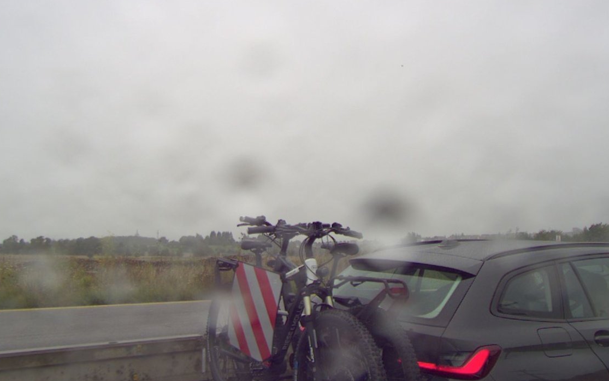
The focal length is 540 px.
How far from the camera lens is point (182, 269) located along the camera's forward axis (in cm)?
230

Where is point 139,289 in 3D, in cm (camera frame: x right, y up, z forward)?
(-72, -41, 227)

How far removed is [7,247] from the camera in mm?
29027

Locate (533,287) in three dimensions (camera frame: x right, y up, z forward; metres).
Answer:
(1.44, -0.59, 3.47)

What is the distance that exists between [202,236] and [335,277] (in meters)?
0.68

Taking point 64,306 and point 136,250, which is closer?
point 136,250

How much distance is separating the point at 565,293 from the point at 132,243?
8.48 ft

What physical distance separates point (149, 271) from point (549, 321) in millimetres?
2332

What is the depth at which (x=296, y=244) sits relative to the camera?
11.4ft

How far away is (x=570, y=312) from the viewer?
3106 mm

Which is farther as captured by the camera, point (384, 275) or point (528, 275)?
point (528, 275)

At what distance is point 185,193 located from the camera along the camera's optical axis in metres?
2.38

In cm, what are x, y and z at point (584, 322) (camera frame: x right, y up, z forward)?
(165, -75, 326)

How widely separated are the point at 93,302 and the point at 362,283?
9659 mm

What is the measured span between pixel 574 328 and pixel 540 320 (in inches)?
16.0

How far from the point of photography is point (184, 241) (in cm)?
238

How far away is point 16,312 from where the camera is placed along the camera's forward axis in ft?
30.1

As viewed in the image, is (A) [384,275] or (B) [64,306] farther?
(B) [64,306]

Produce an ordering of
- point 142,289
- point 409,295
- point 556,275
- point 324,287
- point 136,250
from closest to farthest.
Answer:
point 142,289
point 136,250
point 324,287
point 556,275
point 409,295

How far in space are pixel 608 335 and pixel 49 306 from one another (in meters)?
9.50

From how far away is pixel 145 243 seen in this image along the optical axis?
2.30 m

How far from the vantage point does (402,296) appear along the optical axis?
344cm

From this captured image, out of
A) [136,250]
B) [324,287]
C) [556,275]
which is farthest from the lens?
[556,275]
